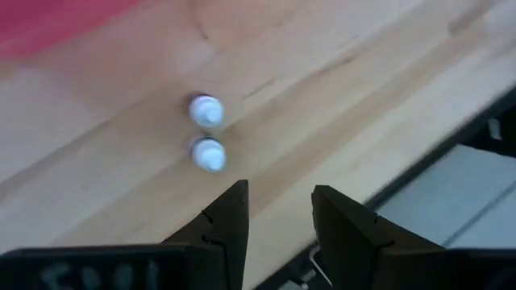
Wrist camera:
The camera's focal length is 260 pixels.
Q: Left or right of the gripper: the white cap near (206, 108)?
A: left
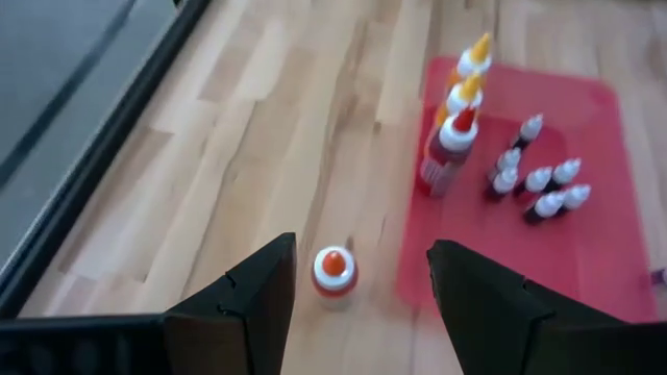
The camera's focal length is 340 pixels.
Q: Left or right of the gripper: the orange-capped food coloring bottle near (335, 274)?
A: left
